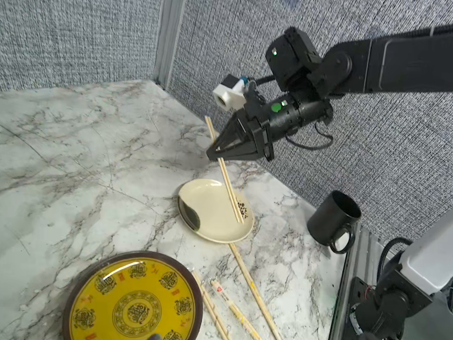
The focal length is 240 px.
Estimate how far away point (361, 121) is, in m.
0.58
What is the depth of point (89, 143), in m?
0.43
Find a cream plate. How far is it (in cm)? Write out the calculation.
Location: (219, 237)
Edges: (178, 193), (250, 229)
Size in pixels = sqrt((250 - 178)^2 + (229 - 193)^2) = 80 px
Real size: about 14.6 cm
Depth = focal length * real size / size in pixels = 240 * 14.6 / 80 = 43.8 cm
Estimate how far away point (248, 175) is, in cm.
59.7
